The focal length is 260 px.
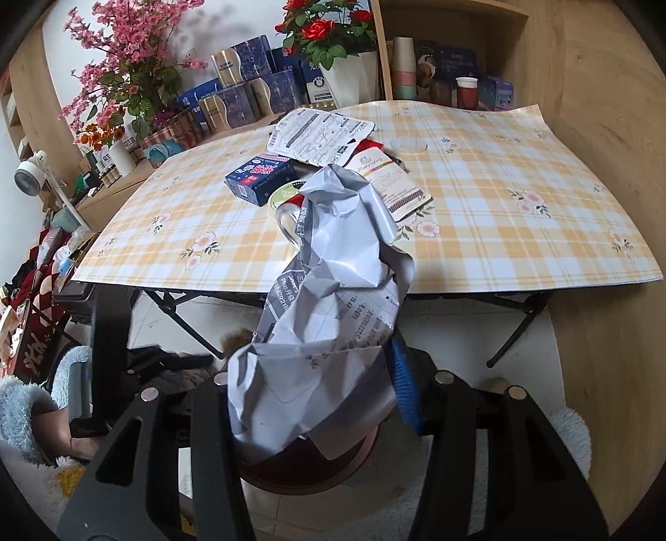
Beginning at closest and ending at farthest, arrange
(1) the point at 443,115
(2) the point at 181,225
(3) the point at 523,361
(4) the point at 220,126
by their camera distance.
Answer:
1. (2) the point at 181,225
2. (1) the point at 443,115
3. (3) the point at 523,361
4. (4) the point at 220,126

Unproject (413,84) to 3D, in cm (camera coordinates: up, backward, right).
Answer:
(50.9, -55.7, 22.2)

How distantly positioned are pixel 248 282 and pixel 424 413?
0.238 meters

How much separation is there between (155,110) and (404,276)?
52.23 inches

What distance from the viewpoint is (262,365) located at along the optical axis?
6.9 centimetres

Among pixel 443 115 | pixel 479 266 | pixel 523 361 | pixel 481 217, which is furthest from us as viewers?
pixel 523 361

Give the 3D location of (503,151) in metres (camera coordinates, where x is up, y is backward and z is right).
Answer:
(0.219, -0.371, 0.321)

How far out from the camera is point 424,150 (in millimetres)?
392

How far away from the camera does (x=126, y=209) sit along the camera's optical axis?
0.523m

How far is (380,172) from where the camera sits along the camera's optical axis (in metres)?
0.308

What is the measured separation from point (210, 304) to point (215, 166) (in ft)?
1.899

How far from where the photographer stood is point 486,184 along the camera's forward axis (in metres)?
0.309

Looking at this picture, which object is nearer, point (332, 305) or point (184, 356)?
point (332, 305)

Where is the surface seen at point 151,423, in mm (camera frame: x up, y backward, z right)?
(-45, -49, -52)

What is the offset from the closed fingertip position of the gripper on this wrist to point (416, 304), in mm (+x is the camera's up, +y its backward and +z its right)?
(-77, -633, 255)

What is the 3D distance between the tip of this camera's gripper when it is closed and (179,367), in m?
0.207

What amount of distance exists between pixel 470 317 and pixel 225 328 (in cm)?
80.5

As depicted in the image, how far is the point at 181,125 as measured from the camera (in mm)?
731

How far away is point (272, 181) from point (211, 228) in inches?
4.49

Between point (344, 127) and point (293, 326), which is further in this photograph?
point (344, 127)

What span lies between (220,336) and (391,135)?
793mm

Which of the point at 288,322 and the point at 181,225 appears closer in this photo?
the point at 288,322

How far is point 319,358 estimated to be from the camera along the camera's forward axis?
0.078m

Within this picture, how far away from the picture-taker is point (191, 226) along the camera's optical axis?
1.212 feet

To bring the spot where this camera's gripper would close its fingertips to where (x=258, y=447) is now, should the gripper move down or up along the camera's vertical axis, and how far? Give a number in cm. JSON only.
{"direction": "down", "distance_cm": 1.8}

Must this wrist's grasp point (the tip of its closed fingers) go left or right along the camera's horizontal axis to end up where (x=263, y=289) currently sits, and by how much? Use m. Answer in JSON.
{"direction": "left", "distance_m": 0.074}

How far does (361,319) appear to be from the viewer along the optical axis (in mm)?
99
